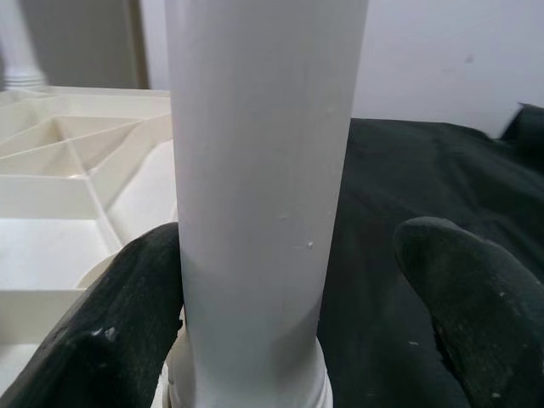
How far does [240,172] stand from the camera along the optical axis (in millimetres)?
64

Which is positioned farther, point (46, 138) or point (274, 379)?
point (46, 138)

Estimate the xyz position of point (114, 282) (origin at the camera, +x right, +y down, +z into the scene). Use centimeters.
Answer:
(-3.1, 1.6, 6.6)

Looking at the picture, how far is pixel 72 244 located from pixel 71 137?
0.25 meters

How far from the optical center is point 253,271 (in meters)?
0.07

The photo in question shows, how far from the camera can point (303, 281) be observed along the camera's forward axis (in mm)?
77

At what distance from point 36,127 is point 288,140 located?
1.447 ft

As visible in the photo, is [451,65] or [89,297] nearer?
[89,297]

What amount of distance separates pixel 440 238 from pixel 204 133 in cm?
6.0

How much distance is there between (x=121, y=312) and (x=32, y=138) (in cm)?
41.0

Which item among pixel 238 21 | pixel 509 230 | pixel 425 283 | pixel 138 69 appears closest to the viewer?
pixel 238 21

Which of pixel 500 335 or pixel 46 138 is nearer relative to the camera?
pixel 500 335

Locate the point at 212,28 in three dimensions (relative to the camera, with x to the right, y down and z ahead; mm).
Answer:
(-10, -29, 56)

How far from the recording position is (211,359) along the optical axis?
0.08m

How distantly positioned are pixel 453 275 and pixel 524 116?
45.8cm

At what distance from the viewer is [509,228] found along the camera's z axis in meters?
0.26

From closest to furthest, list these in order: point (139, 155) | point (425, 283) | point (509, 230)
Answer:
point (425, 283) → point (509, 230) → point (139, 155)

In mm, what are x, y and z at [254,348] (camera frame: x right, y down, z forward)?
(-4, 34, 79)

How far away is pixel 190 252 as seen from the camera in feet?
0.25

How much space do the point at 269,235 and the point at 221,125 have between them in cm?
2.3

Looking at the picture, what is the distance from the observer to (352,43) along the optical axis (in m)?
0.06

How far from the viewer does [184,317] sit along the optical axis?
0.09 metres

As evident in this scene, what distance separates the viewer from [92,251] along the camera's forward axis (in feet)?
0.69
